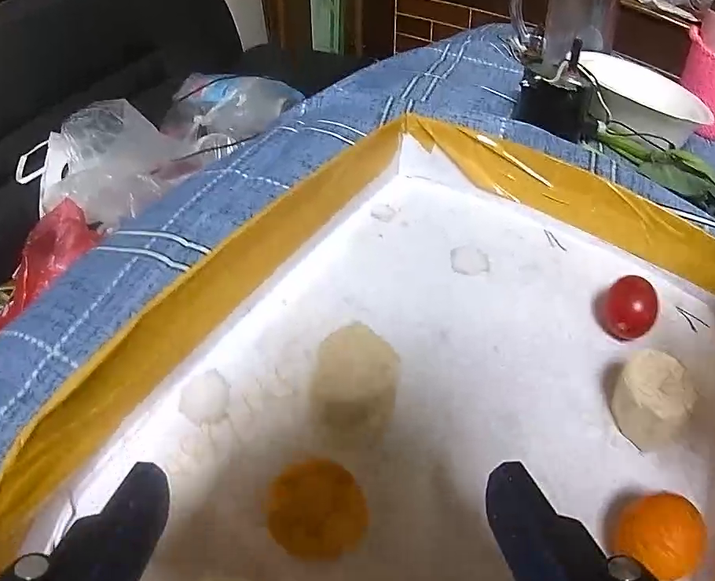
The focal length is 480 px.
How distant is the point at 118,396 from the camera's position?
0.151 m

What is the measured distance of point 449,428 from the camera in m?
0.175

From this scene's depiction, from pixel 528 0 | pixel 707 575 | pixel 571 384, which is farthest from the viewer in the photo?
pixel 528 0

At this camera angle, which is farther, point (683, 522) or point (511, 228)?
point (511, 228)

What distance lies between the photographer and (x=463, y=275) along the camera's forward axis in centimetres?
23.4

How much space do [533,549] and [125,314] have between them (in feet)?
0.622

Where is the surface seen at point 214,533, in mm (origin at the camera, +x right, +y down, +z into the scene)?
(-47, 80, 140)

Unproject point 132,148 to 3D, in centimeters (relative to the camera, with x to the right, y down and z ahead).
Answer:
(-30.0, -19.9, 58.5)

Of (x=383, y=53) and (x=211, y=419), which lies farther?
(x=383, y=53)

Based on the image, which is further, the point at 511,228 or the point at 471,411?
the point at 511,228

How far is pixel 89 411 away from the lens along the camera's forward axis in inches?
5.51

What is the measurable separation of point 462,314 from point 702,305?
0.155m

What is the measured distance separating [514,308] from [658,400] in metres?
0.083

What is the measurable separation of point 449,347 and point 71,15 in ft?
3.092

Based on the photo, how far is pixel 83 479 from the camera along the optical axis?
0.143 meters

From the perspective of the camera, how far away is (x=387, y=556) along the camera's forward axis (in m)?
0.139

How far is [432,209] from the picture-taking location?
27.1cm

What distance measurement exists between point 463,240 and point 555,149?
0.124m

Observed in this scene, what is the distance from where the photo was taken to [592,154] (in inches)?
11.82

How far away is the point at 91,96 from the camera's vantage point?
0.769 metres

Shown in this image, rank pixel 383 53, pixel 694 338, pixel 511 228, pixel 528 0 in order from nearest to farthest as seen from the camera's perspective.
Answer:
1. pixel 694 338
2. pixel 511 228
3. pixel 528 0
4. pixel 383 53

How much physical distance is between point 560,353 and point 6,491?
0.722ft

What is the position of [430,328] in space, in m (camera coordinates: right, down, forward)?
(0.032, 0.016, 0.210)
